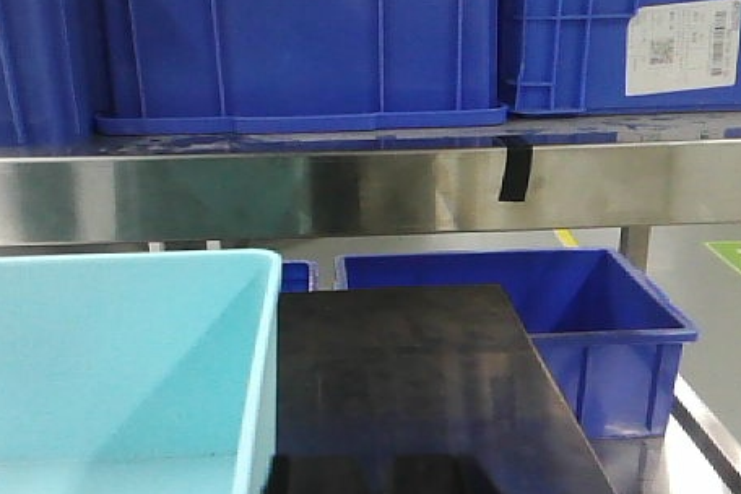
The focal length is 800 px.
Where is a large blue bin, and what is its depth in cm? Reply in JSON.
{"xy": [246, 30], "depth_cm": 67.0}
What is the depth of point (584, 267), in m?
1.290
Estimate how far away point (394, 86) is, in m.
0.692
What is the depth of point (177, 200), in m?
0.528
